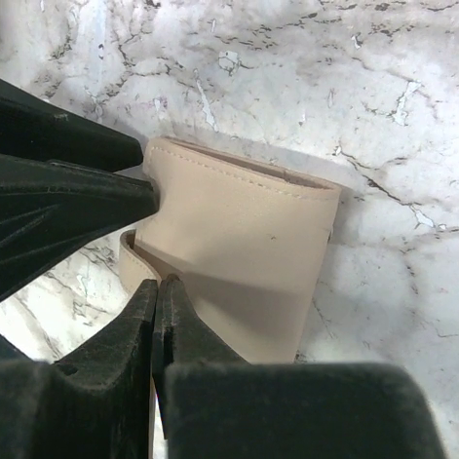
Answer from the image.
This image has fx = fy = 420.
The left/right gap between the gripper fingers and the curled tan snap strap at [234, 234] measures 2.5 cm right.
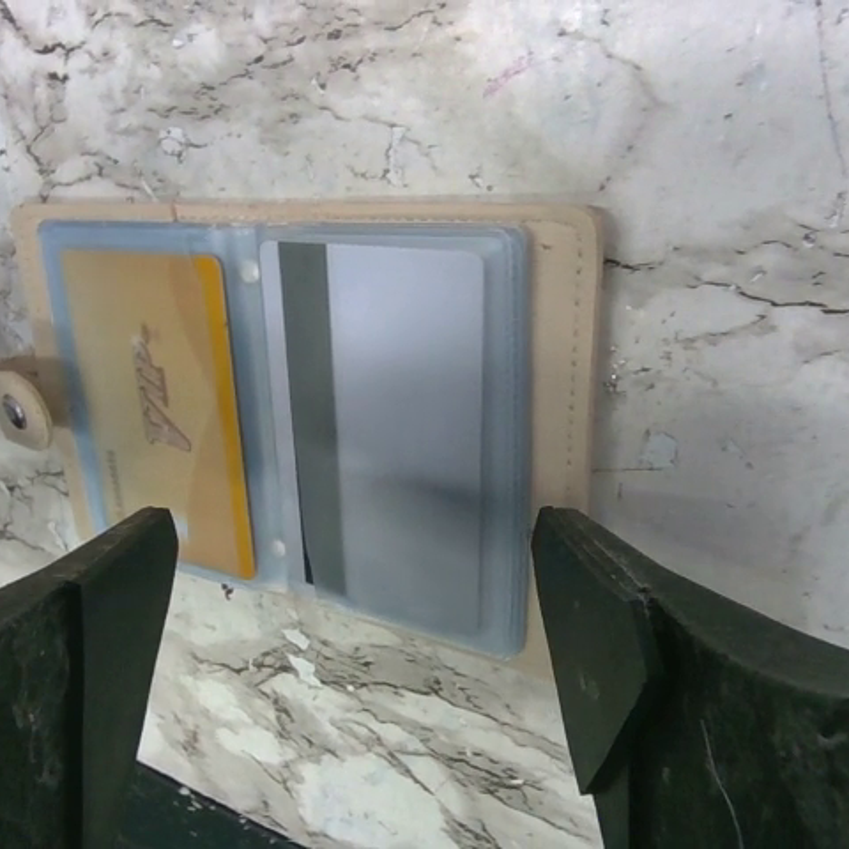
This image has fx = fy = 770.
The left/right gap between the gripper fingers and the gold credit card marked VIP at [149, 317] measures 5.2 cm left.
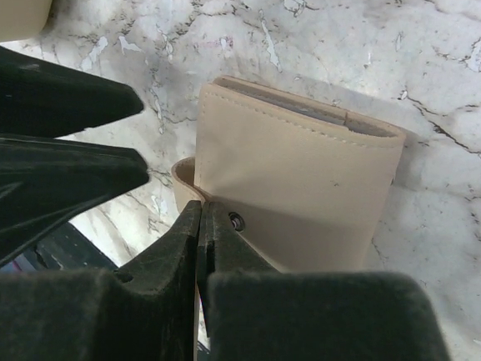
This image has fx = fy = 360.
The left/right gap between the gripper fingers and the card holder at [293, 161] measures 3.1 cm right.
